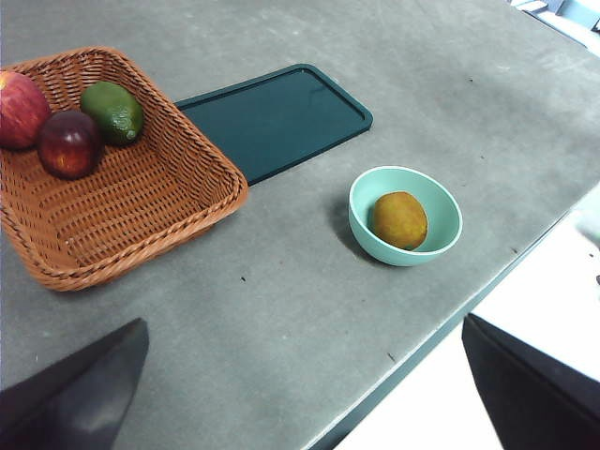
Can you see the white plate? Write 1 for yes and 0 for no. 0
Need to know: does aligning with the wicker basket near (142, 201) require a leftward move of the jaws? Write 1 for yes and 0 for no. 1
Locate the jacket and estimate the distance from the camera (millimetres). I can't tell, because I don't see any jacket.
